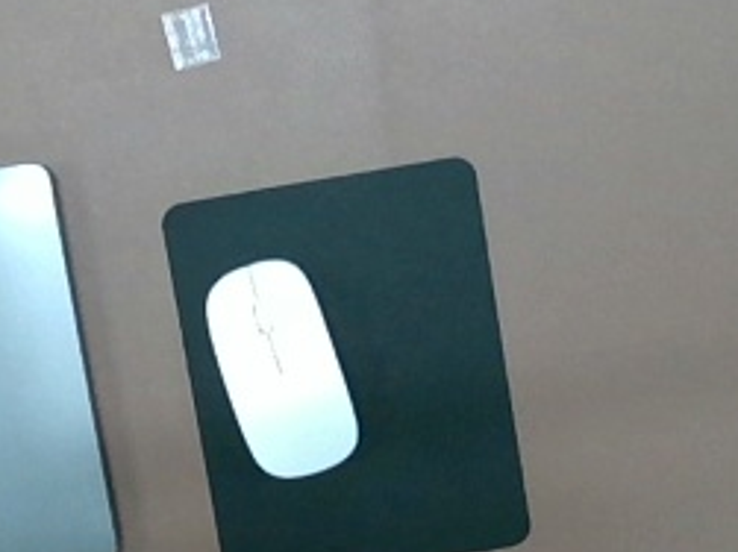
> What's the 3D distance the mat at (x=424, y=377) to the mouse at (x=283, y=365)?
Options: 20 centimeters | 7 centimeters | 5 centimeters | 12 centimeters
7 centimeters
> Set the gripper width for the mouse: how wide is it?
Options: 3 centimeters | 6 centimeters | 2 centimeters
6 centimeters
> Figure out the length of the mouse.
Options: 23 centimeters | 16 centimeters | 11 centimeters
11 centimeters
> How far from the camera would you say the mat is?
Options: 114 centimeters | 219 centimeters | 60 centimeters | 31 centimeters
60 centimeters
